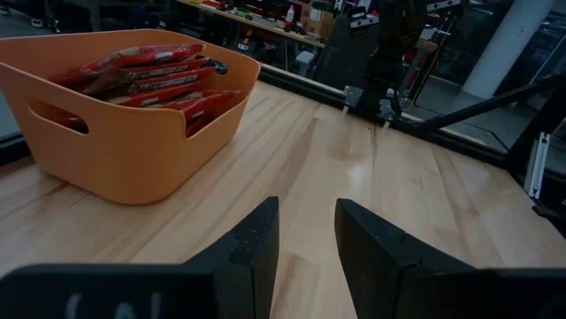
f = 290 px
Q: From where the camera stands, is point [521, 182] or point [314, 60] closer?
A: Point [521, 182] sits closer.
Q: distance from camera to point [205, 100] (centimetres)?
A: Looks like 35.1 cm.
Q: What is the distance between point [438, 237] and point [129, 261], measured point to point (centimetres)?
A: That's roughly 36.9 cm.
Q: How far does point [336, 65] sit from point [205, 100] (centimetres)?
A: About 215.1 cm apart.
Q: Kindly provide the distance between point [312, 35] and point [314, 60]. Report lengths in centimetres.
A: Straight line: 68.7 cm.
Q: Tell me: point [336, 65] or point [438, 237], which is nearer the camera?
A: Pretty sure it's point [438, 237].
Q: Give the depth of point [312, 35] relative to the camera. Report lengths in centimetres.
A: Point [312, 35] sits about 300.3 cm away.
Q: Camera-to-point [129, 261] range (centimetres)?
A: Close to 24.0 cm.
